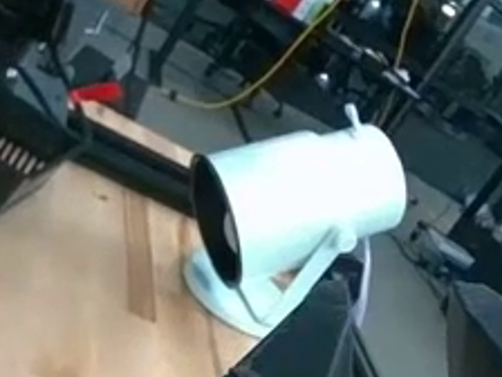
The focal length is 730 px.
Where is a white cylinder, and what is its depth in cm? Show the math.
Pixel: (299, 187)
Edges: (201, 225), (405, 173)
Size in the image = √((405 - 201)² + (225 - 173)²) = 211 px
True size ≈ 17.2 cm
Distance = focal length · true size / size in the image = 730 · 17.2 / 211 = 59.5 cm
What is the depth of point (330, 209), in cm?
56.1
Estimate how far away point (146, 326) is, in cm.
50.4
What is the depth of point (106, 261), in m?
0.54
